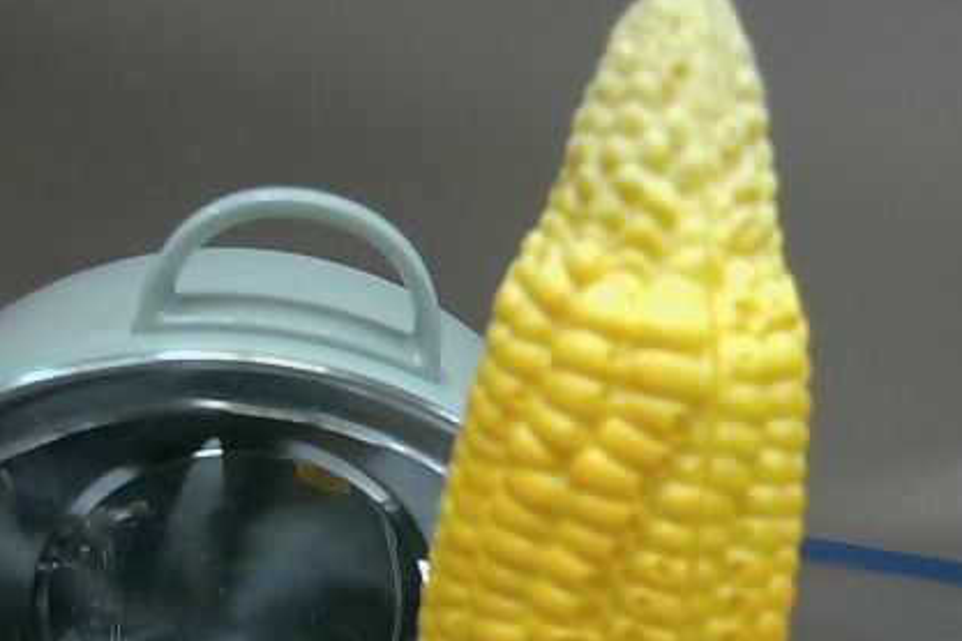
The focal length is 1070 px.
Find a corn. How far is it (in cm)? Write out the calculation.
Location: (607, 596)
Edge pixels: (454, 458), (798, 524)
Size in pixels = √((798 − 454)² + (524 − 458)²) = 350 px
Real size ≈ 4.0 cm
Depth = focal length × real size / size in pixels = 1070 × 4.0 / 350 = 12.2 cm
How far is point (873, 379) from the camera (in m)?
0.41
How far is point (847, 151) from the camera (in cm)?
38.2
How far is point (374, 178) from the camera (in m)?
0.36
